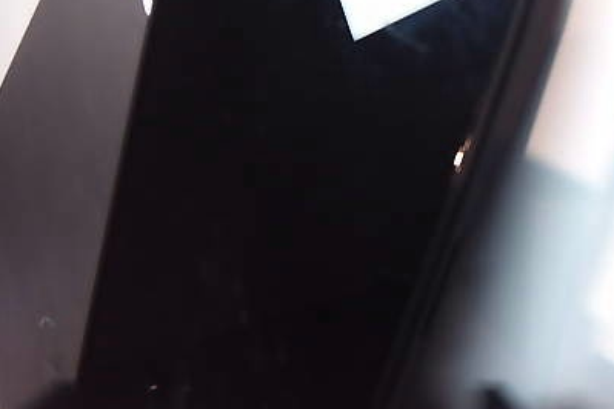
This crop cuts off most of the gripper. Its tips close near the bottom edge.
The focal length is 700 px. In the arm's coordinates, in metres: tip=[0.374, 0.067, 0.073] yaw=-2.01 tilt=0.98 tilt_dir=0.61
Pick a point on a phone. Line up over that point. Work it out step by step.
Phone: pixel (311, 169)
Where the gripper would land: (400, 368)
Offset right in the picture ≈ -0.020 m
Offset up in the picture ≈ 0.029 m
Picture right, in the arm's axes = (cos(yaw), sin(yaw)) = (cos(-2.01), sin(-2.01)) = (-0.425, -0.905)
Picture up, in the arm's axes = (-sin(yaw), cos(yaw)) = (0.905, -0.425)
Move = offset right × picture right + offset up × picture up = -0.020 × (-0.425, -0.905) + 0.029 × (0.905, -0.425) = (0.035, 0.006) m
New position = tip + move = (0.374, 0.067) + (0.035, 0.006) = (0.409, 0.073) m
Distance to move = √(0.035² + 0.006²) = 0.036 m
Already lined up (within 0.02 m)? 0.036 ≥ 0.02, so no
